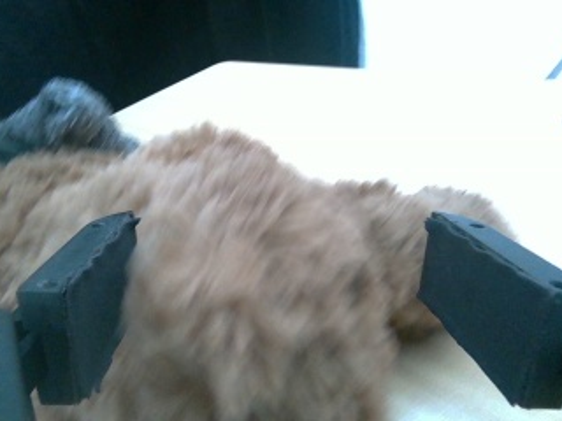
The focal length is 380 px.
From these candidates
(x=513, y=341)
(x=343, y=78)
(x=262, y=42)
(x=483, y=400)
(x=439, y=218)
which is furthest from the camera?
(x=262, y=42)

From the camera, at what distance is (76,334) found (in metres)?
0.06

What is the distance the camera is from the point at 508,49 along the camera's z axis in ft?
5.51

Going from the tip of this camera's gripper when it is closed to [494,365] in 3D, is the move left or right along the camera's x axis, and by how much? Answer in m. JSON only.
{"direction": "right", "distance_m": 0.044}

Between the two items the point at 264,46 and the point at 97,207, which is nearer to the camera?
the point at 97,207

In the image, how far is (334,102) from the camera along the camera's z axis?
18.14 inches

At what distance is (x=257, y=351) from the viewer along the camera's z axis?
0.272 ft

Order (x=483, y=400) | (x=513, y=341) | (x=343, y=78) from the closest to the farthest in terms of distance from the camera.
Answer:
(x=513, y=341) < (x=483, y=400) < (x=343, y=78)

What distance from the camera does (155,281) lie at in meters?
0.08

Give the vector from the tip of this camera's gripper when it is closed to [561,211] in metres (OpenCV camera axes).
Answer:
(0.182, -0.006, 0.150)

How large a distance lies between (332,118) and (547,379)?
0.38 m

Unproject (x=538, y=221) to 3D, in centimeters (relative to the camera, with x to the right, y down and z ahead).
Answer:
(16.3, 0.7, 25.8)

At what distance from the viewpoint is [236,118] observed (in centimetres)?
46.9

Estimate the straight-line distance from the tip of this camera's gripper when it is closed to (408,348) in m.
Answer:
0.12

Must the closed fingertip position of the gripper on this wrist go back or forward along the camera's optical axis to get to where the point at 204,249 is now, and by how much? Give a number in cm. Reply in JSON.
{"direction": "back", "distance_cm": 2.5}

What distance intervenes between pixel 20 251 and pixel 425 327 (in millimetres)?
178

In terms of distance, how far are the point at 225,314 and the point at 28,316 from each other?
0.123 ft

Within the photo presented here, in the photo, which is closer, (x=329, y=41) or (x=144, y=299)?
(x=144, y=299)

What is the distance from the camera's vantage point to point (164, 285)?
8.0 cm

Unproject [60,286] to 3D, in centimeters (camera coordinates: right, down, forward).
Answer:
(-3.7, 1.3, 6.0)

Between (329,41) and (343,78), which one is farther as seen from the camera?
(329,41)

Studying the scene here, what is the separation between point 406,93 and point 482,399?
355 millimetres

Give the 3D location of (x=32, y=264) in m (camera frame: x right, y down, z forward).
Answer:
(-0.077, 0.017, 0.112)

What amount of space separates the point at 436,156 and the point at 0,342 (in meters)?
0.34

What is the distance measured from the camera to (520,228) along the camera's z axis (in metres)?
0.26

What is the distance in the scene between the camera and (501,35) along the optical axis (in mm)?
1652

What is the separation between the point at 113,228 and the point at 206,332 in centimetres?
3.0
